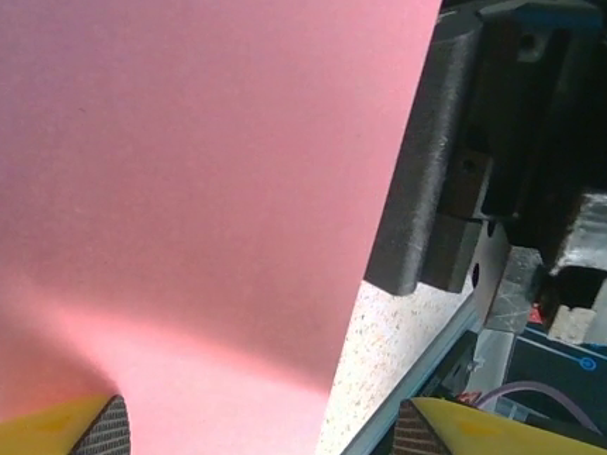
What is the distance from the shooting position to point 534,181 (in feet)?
0.371

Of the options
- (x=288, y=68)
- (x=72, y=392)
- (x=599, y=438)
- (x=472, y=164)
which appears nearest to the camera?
(x=288, y=68)

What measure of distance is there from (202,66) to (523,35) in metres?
0.066

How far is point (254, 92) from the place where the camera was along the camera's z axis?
0.212 ft

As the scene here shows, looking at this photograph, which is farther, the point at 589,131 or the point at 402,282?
the point at 402,282

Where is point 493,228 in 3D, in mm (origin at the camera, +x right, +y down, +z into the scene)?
(40, 0, 121)

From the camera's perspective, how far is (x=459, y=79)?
101mm

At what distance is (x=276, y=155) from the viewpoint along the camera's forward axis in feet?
0.225

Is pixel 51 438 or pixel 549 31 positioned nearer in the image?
pixel 51 438

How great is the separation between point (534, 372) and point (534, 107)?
72.7cm

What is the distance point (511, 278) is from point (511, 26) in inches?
2.00

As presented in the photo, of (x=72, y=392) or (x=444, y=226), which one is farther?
(x=444, y=226)

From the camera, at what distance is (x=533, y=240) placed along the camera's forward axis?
4.43 inches

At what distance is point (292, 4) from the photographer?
6.1cm

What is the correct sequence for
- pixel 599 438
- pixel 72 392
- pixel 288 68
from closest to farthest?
pixel 288 68 → pixel 72 392 → pixel 599 438

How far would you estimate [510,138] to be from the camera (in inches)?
4.34

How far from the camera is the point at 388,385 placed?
374 mm

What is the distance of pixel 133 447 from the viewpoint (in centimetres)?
9.1

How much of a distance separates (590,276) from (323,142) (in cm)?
6.8

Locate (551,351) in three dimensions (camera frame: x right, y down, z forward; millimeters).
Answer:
(314, 158, 728)

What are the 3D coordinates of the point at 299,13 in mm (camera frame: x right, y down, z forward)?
(-1, -24, 61)
